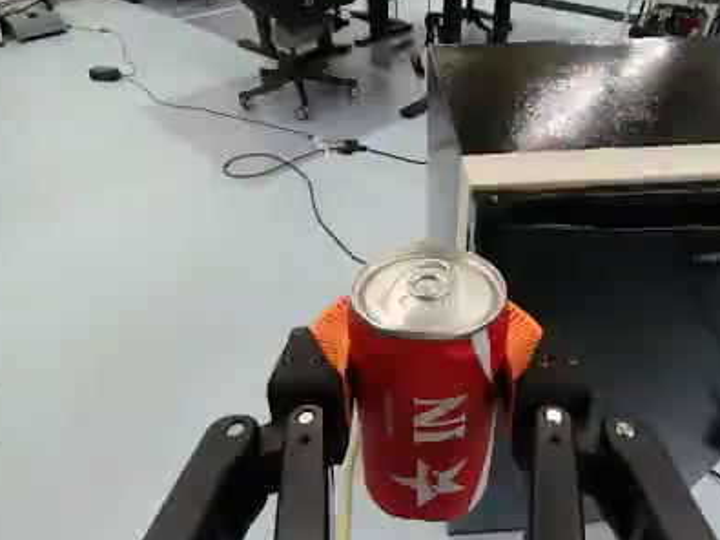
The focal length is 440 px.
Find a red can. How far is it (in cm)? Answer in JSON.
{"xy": [429, 305], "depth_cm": 14.5}
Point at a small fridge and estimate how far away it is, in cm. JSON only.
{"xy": [695, 218], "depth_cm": 37.9}
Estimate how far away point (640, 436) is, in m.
0.118
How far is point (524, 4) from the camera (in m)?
3.987
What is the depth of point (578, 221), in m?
0.369
